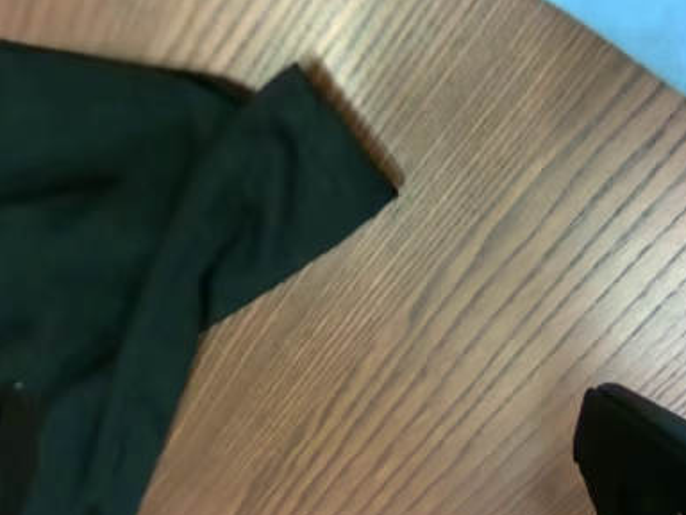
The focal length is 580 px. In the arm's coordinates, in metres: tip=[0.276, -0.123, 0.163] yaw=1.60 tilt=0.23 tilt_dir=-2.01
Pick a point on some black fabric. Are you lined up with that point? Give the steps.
Black fabric: at (24, 206)
Going straight down, the gripper lands at: (391, 160)
Offset right in the image ≈ -0.191 m
Offset up in the image ≈ -0.037 m
Image right, in the arm's axes = (cos(yaw), sin(yaw)) = (cos(1.60), sin(1.60)) = (-0.029, 1.000)
Image up, in the arm's axes = (-sin(yaw), cos(yaw)) = (-1.000, -0.029)
Move = offset right × image right + offset up × image up = -0.191 × (-0.029, 1.000) + (-0.037) × (-1.000, -0.029) = (0.043, -0.190) m
Target = tip + move = (0.276, -0.123) + (0.043, -0.190) = (0.319, -0.313) m
Distance to move = √(0.043² + (-0.190)²) = 0.195 m
Lined up (within 0.02 m)? 0.195 ≥ 0.02, so no
